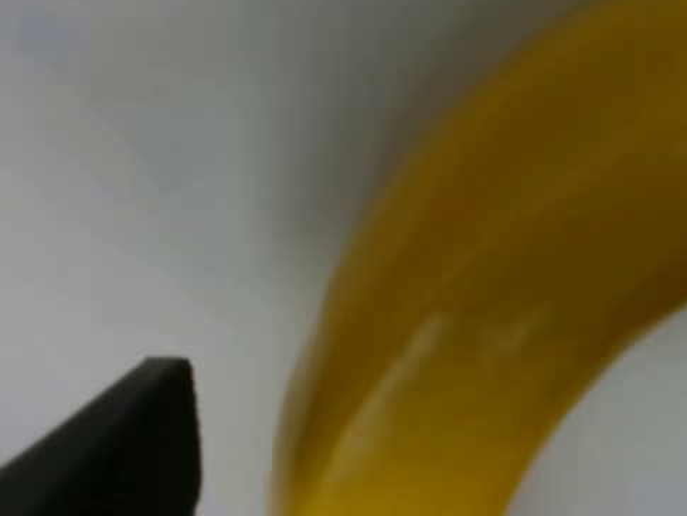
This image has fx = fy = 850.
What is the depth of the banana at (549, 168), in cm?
10.6
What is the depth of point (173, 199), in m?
0.134
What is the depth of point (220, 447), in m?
0.160
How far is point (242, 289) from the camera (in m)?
0.141
